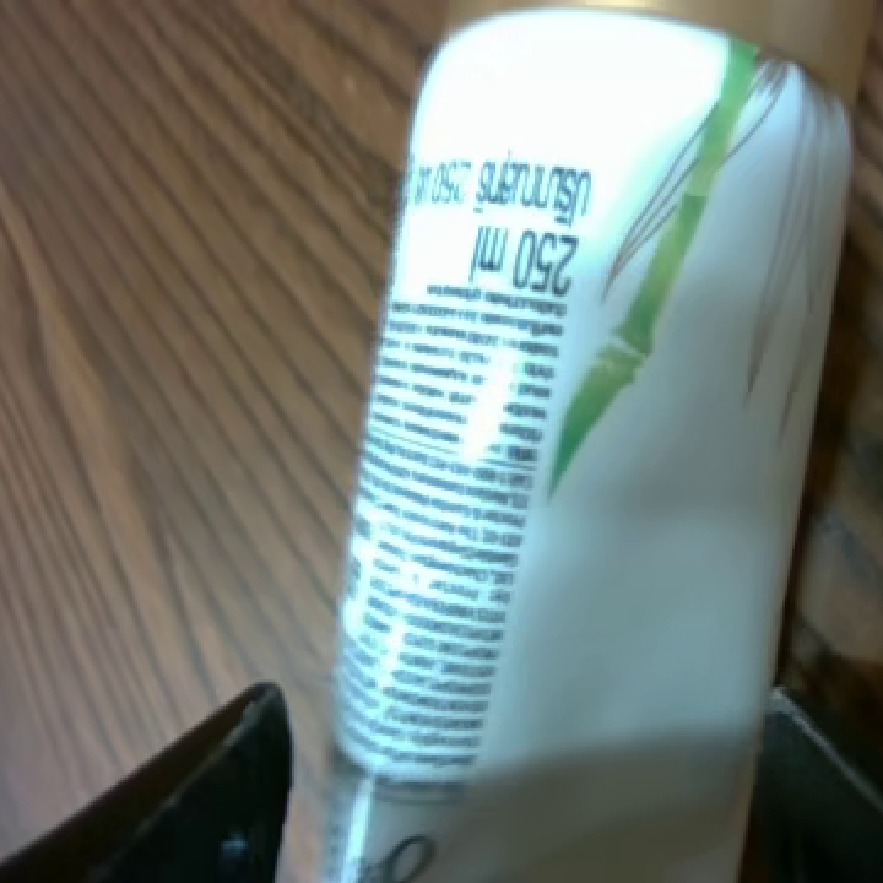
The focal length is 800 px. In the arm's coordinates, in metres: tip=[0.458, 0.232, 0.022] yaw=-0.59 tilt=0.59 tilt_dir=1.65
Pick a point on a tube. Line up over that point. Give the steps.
Tube: at (629, 180)
Where the gripper would land: (518, 729)
Gap right in the image ≈ 0.018 m
Gap up in the image ≈ 0.058 m
Image right, in the arm's axes = (cos(yaw), sin(yaw)) = (cos(-0.59), sin(-0.59)) = (0.831, -0.556)
Image up, in the arm's axes = (-sin(yaw), cos(yaw)) = (0.556, 0.831)
Move = gap right · image right + gap up · image up = 0.018 · (0.831, -0.556) + 0.058 · (0.556, 0.831) = (0.047, 0.038) m
Goal = tip + move = (0.458, 0.232) + (0.047, 0.038) = (0.505, 0.270) m
Distance to move = √(0.047² + 0.038²) = 0.060 m
Lined up before moving (within 0.02 m)? 0.060 ≥ 0.02, so no
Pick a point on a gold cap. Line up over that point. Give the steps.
Gold cap: at (818, 45)
Where the gripper would land: (518, 729)
Gap right in the image ≈ 0.033 m
Gap up in the image ≈ 0.087 m
Image right, in the arm's axes = (cos(yaw), sin(yaw)) = (cos(-0.59), sin(-0.59)) = (0.831, -0.556)
Image up, in the arm's axes = (-sin(yaw), cos(yaw)) = (0.556, 0.831)
Move = gap right · image right + gap up · image up = 0.033 · (0.831, -0.556) + 0.087 · (0.556, 0.831) = (0.076, 0.054) m
Goal = tip + move = (0.458, 0.232) + (0.076, 0.054) = (0.534, 0.286) m
Distance to move = √(0.076² + 0.054²) = 0.093 m
Lined up before moving (within 0.02 m)? 0.093 ≥ 0.02, so no
